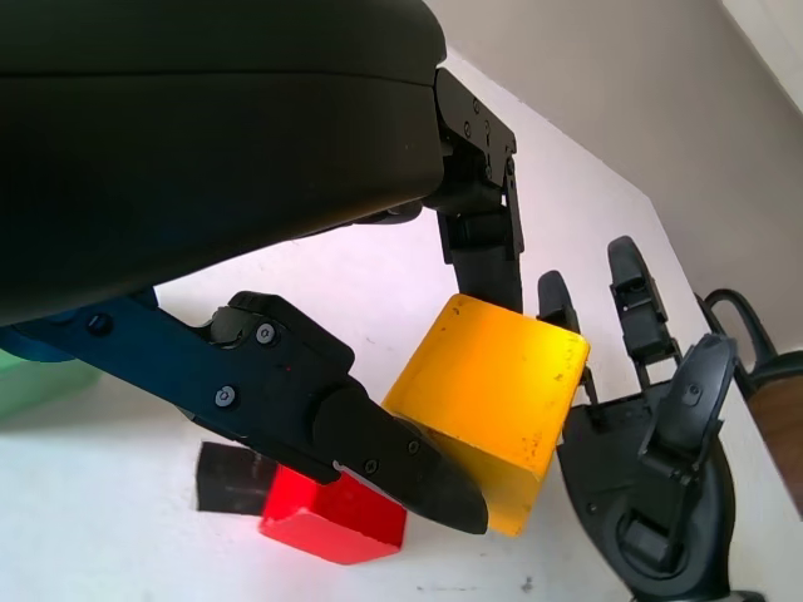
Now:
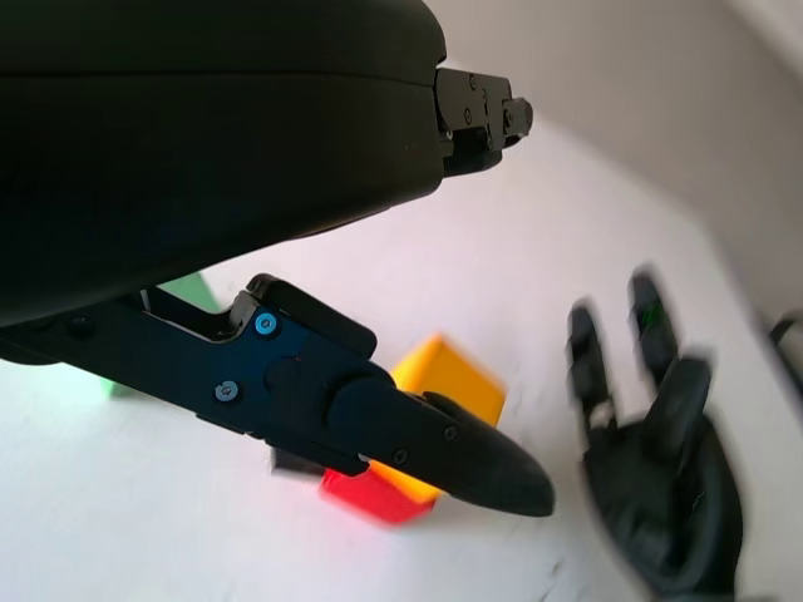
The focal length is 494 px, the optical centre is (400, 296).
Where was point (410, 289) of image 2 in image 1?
[366, 272]
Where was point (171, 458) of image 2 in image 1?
[56, 511]
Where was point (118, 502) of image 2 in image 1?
out of view
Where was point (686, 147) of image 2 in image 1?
[652, 118]
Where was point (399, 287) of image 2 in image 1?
[353, 271]
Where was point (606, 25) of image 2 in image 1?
out of view
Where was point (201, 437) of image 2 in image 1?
[100, 477]
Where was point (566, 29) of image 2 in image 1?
out of view
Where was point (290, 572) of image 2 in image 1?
out of view
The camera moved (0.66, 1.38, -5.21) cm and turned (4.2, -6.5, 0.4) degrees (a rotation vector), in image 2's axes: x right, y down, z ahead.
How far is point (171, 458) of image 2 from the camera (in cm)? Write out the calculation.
Match in image 1: (56, 511)
Lens distortion: small
Corrected for the turn = (56, 511) rotated by (-4.2, 6.5, -0.4) degrees = (125, 541)
Shift in y = 541 - 458 = 83 px
Pixels from centre = 541 - 296 = 245 px
Depth = (focal length × move down - pixels from centre × move ahead) / shift = (494 × 1.38 - 245 × (-5.21)) / 83 = (681.72 - (-1276.45)) / 83 = 1958.17 / 83 = 23.6 cm
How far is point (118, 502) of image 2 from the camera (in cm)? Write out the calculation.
Match in image 1: out of view, so can't triangulate
Depth by eye ≈ 21.7 cm
